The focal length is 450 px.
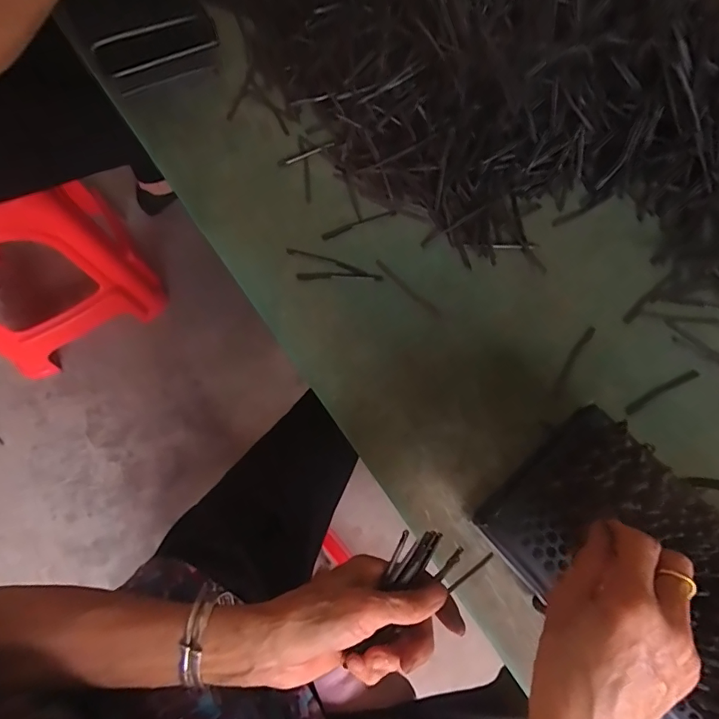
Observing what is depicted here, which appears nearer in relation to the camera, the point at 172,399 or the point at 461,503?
the point at 461,503

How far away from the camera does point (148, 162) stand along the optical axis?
115.2 centimetres

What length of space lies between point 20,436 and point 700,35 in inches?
58.26

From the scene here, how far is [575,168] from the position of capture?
546mm

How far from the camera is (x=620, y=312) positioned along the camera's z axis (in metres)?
0.518

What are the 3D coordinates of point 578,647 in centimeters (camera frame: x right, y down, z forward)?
(11.9, 15.5, 24.3)

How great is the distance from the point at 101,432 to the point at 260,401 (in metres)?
0.388

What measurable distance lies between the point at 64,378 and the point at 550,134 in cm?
122.8

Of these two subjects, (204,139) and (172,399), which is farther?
(172,399)

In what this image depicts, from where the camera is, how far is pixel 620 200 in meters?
0.561

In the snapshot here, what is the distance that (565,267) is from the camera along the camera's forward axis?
53.3 centimetres

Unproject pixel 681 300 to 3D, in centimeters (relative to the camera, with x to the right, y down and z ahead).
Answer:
(37.4, -6.8, 52.1)

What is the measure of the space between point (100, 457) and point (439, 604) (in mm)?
1013

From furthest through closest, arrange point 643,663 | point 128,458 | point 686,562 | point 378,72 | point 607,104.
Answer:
1. point 128,458
2. point 378,72
3. point 607,104
4. point 686,562
5. point 643,663

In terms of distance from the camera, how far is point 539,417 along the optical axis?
47.0 centimetres

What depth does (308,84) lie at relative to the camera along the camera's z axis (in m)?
0.586

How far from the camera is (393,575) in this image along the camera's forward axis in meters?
0.325

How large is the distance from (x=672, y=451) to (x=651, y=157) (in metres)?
0.348

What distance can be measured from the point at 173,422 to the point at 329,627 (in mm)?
896

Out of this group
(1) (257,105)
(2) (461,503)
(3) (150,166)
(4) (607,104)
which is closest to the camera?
(2) (461,503)

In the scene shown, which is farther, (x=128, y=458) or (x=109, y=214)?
(x=109, y=214)

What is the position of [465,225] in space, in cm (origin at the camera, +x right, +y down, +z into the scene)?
(12.6, -15.9, 53.3)

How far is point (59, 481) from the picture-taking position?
41.17 inches
